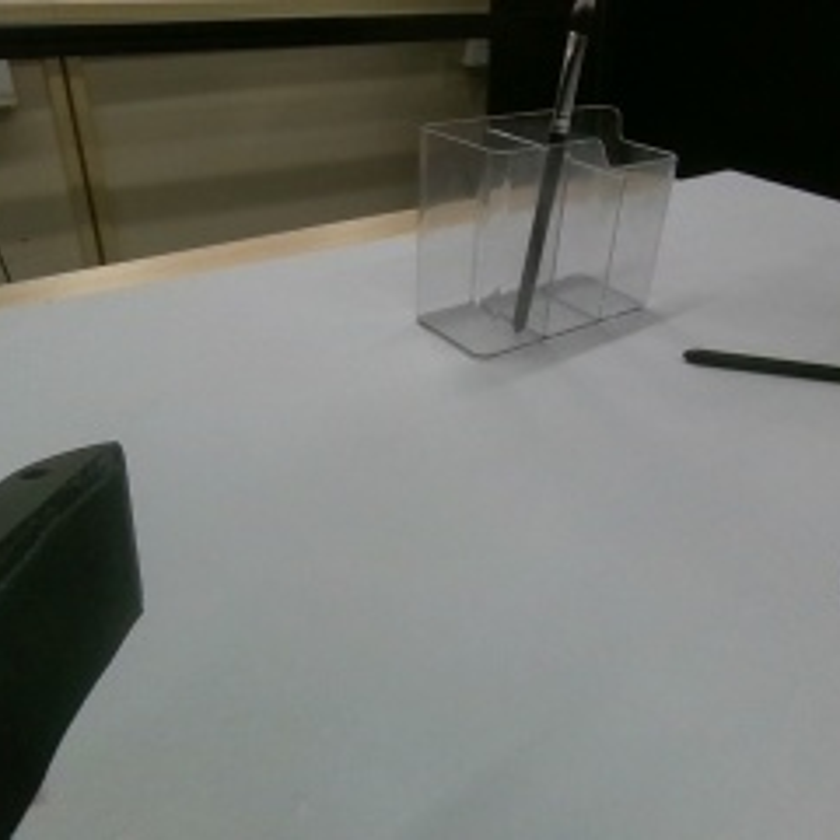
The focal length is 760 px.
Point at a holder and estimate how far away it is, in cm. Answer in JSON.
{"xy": [491, 159], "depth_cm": 32.6}
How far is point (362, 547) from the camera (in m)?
0.26
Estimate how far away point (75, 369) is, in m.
0.35
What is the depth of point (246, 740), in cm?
19.4
